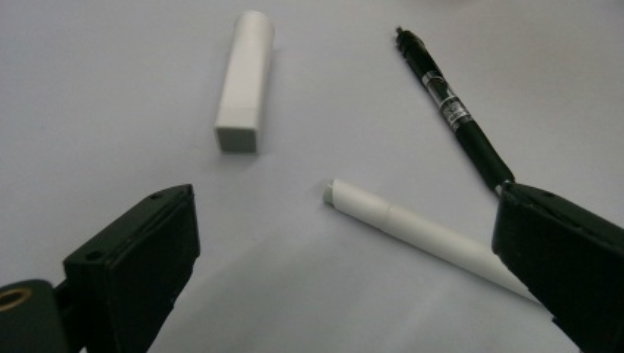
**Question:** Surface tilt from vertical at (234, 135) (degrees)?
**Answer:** Roughly 1 deg

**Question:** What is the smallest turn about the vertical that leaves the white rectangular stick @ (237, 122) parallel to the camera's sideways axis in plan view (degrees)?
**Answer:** Roughly 89 deg

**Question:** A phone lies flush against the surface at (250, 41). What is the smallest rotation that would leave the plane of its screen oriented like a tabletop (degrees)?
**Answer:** Roughly 6 deg

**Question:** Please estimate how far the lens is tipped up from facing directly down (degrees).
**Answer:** Roughly 34 deg

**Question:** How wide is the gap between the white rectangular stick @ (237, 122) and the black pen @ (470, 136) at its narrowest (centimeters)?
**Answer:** Roughly 8 centimetres

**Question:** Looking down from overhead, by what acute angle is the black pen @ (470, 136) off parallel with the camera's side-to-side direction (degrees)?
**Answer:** Roughly 76 deg

